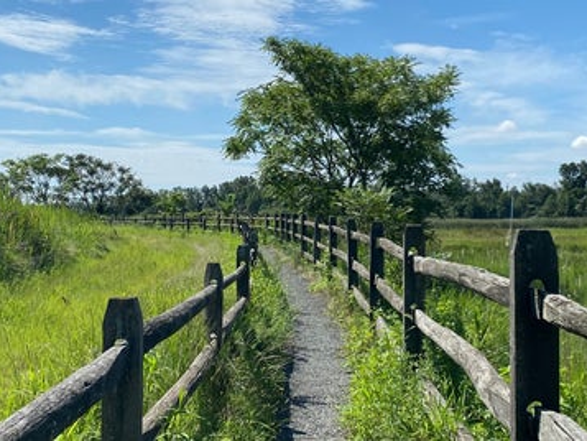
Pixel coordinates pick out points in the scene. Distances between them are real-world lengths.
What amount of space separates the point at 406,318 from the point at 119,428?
3.72m

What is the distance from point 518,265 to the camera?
11.0 feet

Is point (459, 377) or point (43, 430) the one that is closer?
point (43, 430)

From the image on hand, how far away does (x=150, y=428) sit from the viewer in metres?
3.81

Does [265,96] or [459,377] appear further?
[265,96]

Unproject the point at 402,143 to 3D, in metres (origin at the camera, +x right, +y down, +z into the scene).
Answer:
(3.98, -2.80, 27.57)

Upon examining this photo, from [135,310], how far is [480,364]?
6.44 ft

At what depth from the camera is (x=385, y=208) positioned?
15649 mm

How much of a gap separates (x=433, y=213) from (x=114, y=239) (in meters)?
12.4

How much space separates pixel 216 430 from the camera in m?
4.90

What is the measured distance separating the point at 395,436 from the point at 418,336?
1.68 m

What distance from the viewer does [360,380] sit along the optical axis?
5962 millimetres

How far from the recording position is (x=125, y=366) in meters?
3.30

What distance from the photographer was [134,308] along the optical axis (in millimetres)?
3376

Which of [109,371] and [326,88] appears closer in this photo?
[109,371]

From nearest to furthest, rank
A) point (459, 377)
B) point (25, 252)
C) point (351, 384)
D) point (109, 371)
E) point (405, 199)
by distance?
point (109, 371)
point (459, 377)
point (351, 384)
point (25, 252)
point (405, 199)

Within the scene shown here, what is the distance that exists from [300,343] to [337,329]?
1.12 m

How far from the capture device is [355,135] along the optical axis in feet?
91.8

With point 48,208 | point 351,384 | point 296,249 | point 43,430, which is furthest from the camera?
point 296,249

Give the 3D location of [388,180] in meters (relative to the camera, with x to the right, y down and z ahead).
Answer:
(3.47, -1.46, 27.30)

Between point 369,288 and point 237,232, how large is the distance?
69.8ft

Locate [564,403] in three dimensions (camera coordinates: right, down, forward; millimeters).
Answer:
(1615, 1091, 4458)

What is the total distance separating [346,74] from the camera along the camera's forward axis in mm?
28369
